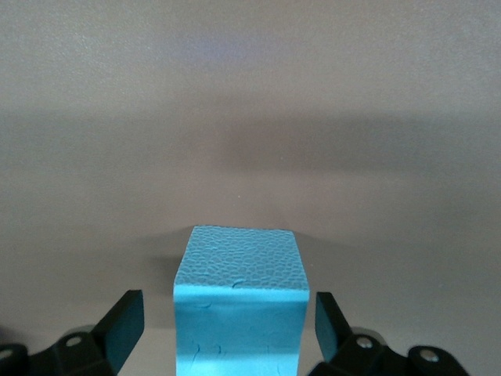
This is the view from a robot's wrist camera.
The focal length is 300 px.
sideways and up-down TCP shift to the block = right 0.7 cm, up 2.1 cm
